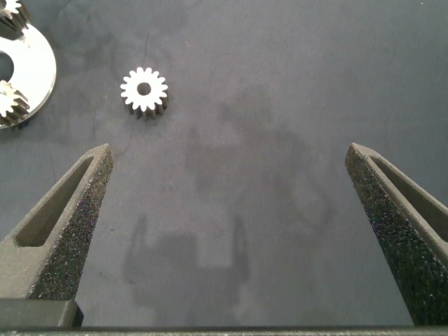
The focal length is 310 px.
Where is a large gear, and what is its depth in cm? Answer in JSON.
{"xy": [143, 95], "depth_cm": 34.7}
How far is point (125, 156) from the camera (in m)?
0.341
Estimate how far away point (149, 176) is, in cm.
33.9
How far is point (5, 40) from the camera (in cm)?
34.8
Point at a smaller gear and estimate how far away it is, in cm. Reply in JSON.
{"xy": [4, 101], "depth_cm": 30.8}
